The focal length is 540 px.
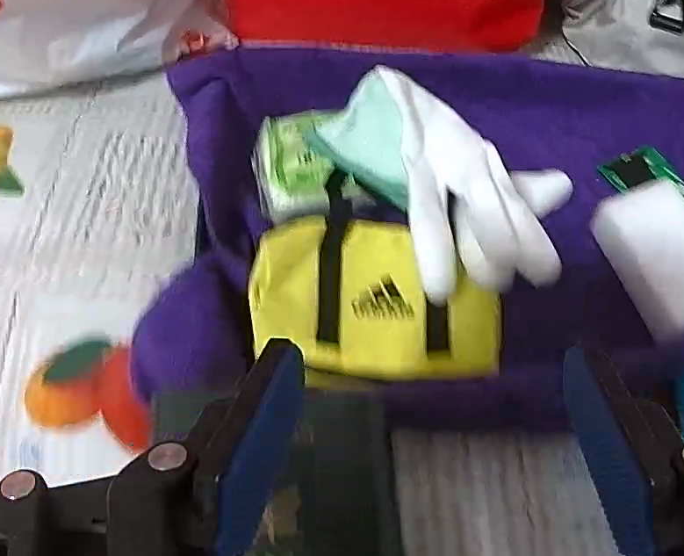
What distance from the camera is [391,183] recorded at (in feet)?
0.793

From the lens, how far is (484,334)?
0.223 m

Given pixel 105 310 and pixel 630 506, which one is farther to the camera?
pixel 105 310

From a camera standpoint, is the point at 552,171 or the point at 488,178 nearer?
the point at 488,178

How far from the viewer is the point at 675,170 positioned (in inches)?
12.06

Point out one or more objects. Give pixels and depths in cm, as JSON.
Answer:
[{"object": "floppy white cloth glove", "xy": [461, 201], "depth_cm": 20.9}, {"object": "yellow zip pouch", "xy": [373, 300], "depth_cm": 23.5}]

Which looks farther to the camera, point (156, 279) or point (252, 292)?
point (156, 279)

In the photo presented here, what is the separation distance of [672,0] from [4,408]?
49.0cm

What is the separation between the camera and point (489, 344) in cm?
22.2

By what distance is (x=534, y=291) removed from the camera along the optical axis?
10.27 inches

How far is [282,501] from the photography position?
0.152 metres

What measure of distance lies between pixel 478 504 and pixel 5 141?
33.7 cm

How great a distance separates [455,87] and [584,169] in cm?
9.7

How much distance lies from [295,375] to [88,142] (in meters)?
0.251

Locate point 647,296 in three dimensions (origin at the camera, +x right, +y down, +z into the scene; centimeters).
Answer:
(14.9, 1.2, 23.5)

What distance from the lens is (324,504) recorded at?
0.499 feet

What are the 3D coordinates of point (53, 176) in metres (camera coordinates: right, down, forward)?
(-0.173, -0.053, 0.282)

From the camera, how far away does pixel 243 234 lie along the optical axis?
25.7cm
